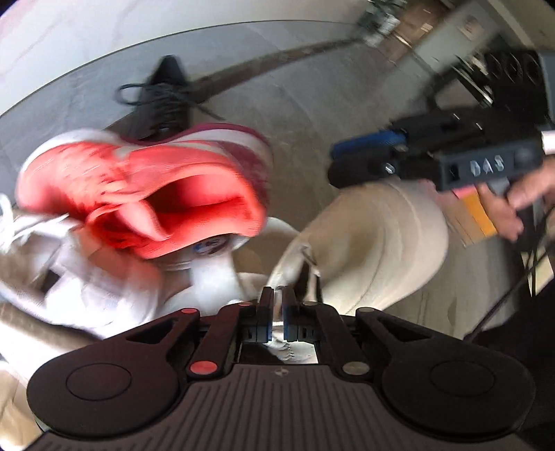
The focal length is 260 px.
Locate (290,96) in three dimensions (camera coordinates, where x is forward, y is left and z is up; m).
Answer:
(0.565, -0.021, 0.322)

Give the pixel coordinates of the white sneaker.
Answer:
[90,278]

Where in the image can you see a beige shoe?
(364, 243)

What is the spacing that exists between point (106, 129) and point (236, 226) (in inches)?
11.83

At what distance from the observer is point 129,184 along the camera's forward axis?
14.5 centimetres

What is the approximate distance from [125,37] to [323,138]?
1.651 ft

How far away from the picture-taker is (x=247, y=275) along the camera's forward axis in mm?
238

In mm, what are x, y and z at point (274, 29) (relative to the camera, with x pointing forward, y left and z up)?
(743, 25, 742)

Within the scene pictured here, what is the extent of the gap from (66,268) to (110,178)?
2.65 inches

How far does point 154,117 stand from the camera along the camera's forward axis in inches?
10.06

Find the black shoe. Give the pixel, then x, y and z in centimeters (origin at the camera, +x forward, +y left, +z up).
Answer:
[163, 101], at (26.0, 14.2, 15.6)

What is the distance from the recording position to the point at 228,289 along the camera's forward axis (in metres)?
0.231

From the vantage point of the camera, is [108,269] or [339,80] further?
[339,80]

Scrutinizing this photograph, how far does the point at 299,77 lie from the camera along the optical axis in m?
0.639

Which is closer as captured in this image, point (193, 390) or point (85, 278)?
point (193, 390)

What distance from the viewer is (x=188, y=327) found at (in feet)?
0.261

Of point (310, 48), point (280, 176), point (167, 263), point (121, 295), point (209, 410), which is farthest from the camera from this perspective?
point (310, 48)

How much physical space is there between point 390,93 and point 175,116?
1.115m

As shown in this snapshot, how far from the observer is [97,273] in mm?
128

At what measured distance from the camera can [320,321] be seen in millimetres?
89

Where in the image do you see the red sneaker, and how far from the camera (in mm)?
(146, 187), 146 mm
